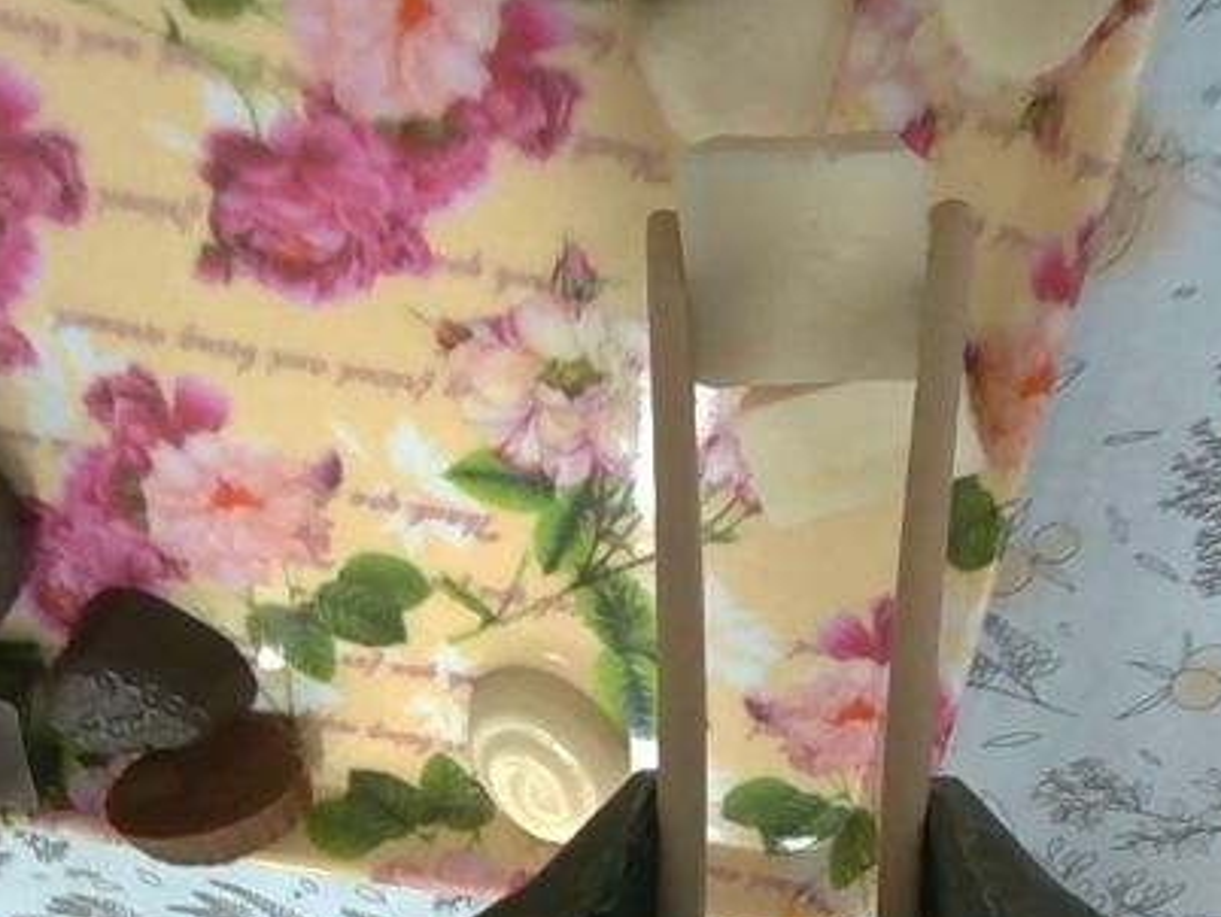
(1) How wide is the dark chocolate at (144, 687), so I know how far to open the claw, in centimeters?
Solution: ~2.9 cm
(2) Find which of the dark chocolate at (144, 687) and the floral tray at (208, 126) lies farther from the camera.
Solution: the dark chocolate
